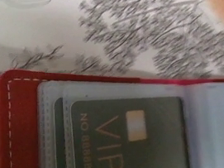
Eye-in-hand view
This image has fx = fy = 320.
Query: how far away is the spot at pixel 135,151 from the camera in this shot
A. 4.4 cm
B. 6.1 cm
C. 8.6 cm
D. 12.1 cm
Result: D. 12.1 cm
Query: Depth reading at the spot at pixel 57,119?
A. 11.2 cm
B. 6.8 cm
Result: A. 11.2 cm
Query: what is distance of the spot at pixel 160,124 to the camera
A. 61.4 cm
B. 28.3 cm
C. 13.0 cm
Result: C. 13.0 cm
